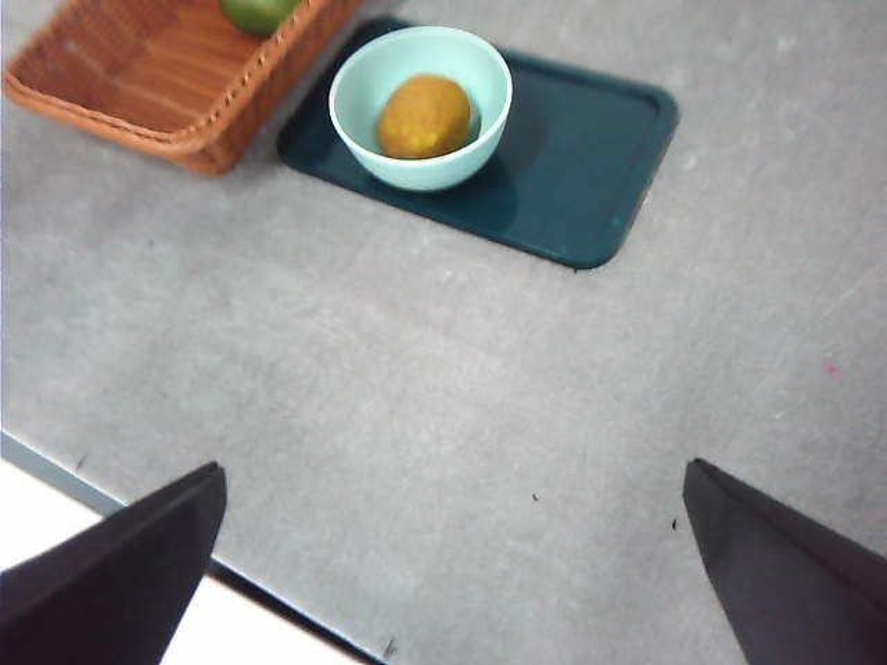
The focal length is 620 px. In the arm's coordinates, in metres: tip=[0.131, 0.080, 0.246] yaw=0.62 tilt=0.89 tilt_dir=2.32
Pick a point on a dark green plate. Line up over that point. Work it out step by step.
Dark green plate: at (559, 193)
Spot straight below the gripper: (521, 608)
Gap right in the image ~ 0.039 m
Gap up in the image ~ 0.262 m
Image right, in the arm's axes = (cos(yaw), sin(yaw)) = (cos(0.62), sin(0.62)) = (0.814, 0.581)
Image up, in the arm's axes = (-sin(yaw), cos(yaw)) = (-0.581, 0.814)
Move = gap right * image right + gap up * image up = 0.039 * (0.814, 0.581) + 0.262 * (-0.581, 0.814) = (-0.120, 0.236) m
Goal = tip + move = (0.131, 0.080) + (-0.120, 0.236) = (0.011, 0.316) m
Length of the move = sqrt((-0.120)**2 + 0.236**2) = 0.265 m
Lined up before the move (within 0.02 m)? 0.265 >= 0.02, so no
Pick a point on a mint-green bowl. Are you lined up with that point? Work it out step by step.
Mint-green bowl: at (453, 54)
Spot straight below the gripper: (521, 608)
Gap right in the image ~ -0.028 m
Gap up in the image ~ 0.350 m
Image right, in the arm's axes = (cos(yaw), sin(yaw)) = (cos(0.62), sin(0.62)) = (0.814, 0.581)
Image up, in the arm's axes = (-sin(yaw), cos(yaw)) = (-0.581, 0.814)
Move = gap right * image right + gap up * image up = -0.028 * (0.814, 0.581) + 0.350 * (-0.581, 0.814) = (-0.226, 0.269) m
Goal = tip + move = (0.131, 0.080) + (-0.226, 0.269) = (-0.095, 0.349) m
Length of the move = sqrt((-0.226)**2 + 0.269**2) = 0.351 m
Lined up (within 0.02 m)? 0.351 >= 0.02, so no
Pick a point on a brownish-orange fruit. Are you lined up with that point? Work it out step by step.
Brownish-orange fruit: at (426, 117)
Spot straight below the gripper: (521, 608)
Gap right in the image ~ -0.046 m
Gap up in the image ~ 0.291 m
Image right, in the arm's axes = (cos(yaw), sin(yaw)) = (cos(0.62), sin(0.62)) = (0.814, 0.581)
Image up, in the arm's axes = (-sin(yaw), cos(yaw)) = (-0.581, 0.814)
Move = gap right * image right + gap up * image up = -0.046 * (0.814, 0.581) + 0.291 * (-0.581, 0.814) = (-0.207, 0.210) m
Goal = tip + move = (0.131, 0.080) + (-0.207, 0.210) = (-0.076, 0.290) m
Length of the move = sqrt((-0.207)**2 + 0.210**2) = 0.295 m
Lined up (within 0.02 m)? 0.295 >= 0.02, so no
